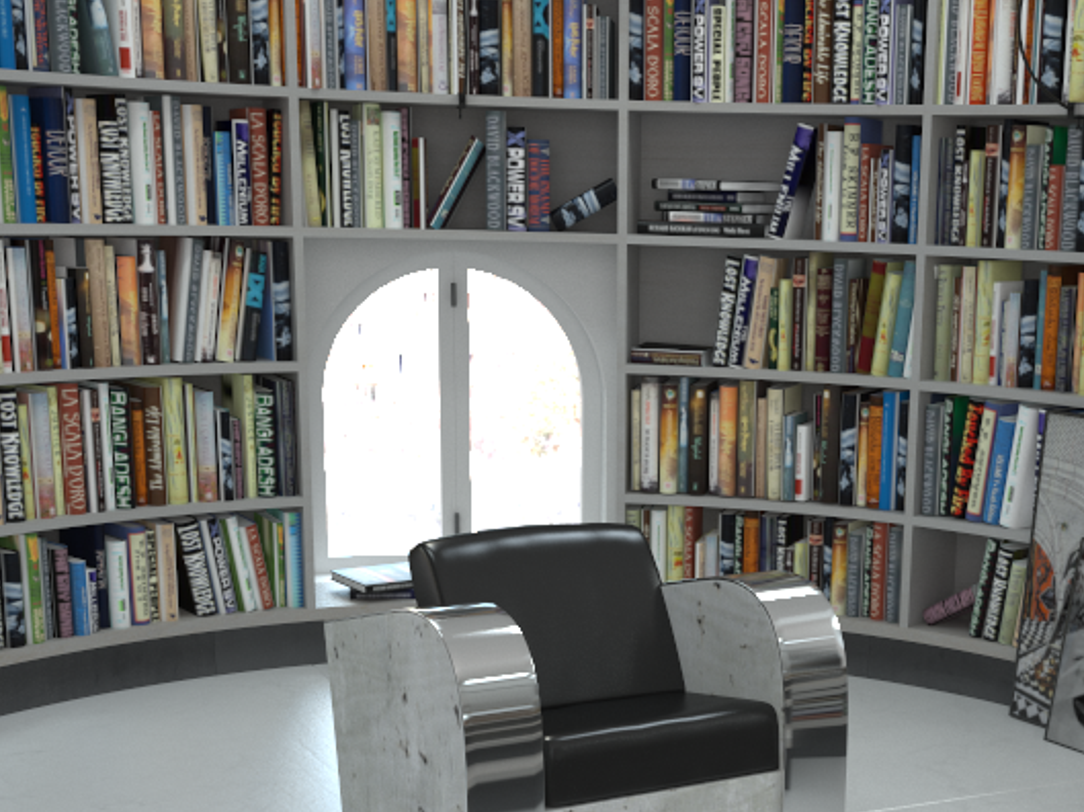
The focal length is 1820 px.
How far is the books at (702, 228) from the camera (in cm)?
550.1
